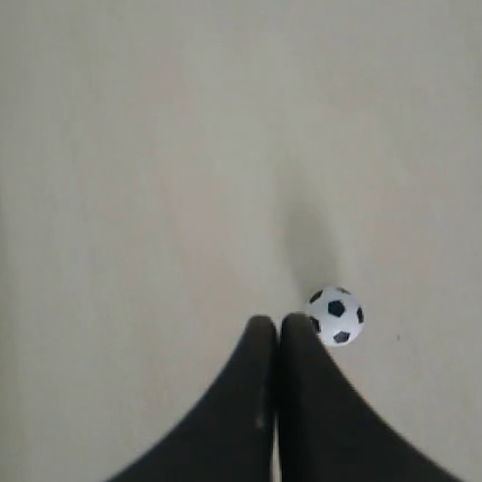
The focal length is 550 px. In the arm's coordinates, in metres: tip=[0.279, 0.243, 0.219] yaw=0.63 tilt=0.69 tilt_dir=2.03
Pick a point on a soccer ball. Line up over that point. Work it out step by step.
Soccer ball: at (334, 309)
Where the gripper would land: (222, 378)
Gap right in the picture ≈ 0.062 m
Gap up in the picture ≈ 0.039 m
Picture right, in the arm's axes = (cos(yaw), sin(yaw)) = (cos(0.63), sin(0.63)) = (0.808, 0.589)
Picture up, in the arm's axes = (-sin(yaw), cos(yaw)) = (-0.589, 0.808)
Move = gap right × picture right + gap up × picture up = 0.062 × (0.808, 0.589) + 0.039 × (-0.589, 0.808) = (0.027, 0.068) m
Goal = tip + move = (0.279, 0.243) + (0.027, 0.068) = (0.306, 0.311) m
Length of the move = √(0.027² + 0.068²) = 0.073 m
Lined up before moving (within 0.02 m)? 0.073 ≥ 0.02, so no
